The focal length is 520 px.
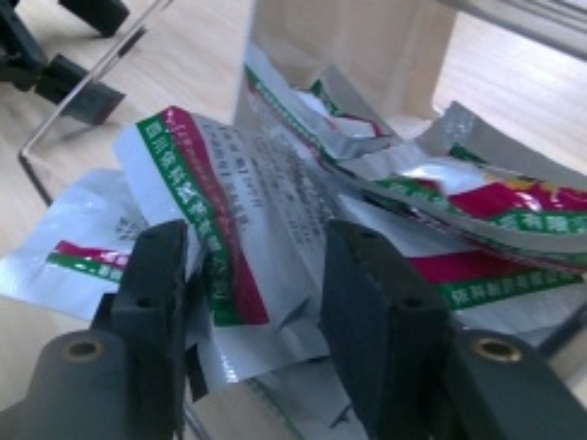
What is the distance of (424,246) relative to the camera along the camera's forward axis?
15.3 centimetres

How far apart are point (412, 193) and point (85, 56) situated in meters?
0.265

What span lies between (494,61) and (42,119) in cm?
25.7

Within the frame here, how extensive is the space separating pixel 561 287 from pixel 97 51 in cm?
29.8

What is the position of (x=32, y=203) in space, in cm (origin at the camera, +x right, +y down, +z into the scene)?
(-12.5, -0.8, 23.4)

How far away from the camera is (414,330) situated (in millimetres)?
77

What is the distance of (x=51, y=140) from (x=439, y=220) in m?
0.207

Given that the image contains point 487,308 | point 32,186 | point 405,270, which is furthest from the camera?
point 32,186

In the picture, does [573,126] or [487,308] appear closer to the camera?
[487,308]

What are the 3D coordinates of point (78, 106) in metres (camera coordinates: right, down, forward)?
(-0.113, -0.060, 0.261)

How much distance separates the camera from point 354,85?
0.725ft

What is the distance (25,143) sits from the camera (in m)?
0.263

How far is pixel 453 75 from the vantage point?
308mm

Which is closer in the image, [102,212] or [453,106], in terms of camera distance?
[102,212]

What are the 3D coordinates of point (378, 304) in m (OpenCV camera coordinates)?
(0.012, 0.013, 0.080)

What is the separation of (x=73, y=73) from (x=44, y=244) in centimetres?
16.2

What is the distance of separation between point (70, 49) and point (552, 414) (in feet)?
1.147

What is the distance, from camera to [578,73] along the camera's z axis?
31.4cm

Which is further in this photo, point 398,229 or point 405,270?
point 398,229

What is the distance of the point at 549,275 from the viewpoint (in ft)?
0.511

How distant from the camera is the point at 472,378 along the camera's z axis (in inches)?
2.63

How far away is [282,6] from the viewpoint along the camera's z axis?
18.1 cm

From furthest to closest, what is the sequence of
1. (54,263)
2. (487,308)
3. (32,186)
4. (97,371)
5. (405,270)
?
(32,186) > (487,308) > (54,263) > (405,270) > (97,371)
